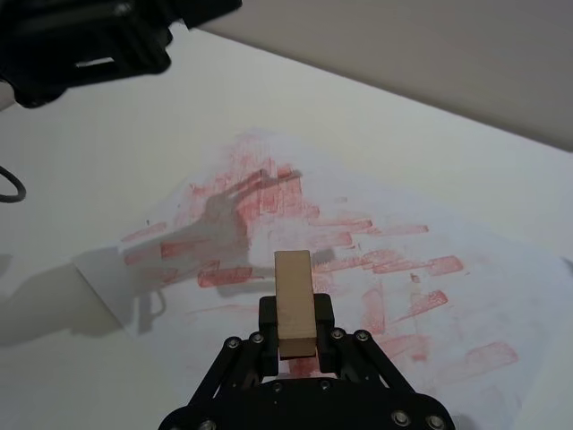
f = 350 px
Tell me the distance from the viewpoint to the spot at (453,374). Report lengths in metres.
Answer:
0.185 meters
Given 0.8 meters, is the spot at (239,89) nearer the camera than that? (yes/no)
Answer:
yes
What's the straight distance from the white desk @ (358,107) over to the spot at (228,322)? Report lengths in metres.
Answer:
0.214 meters
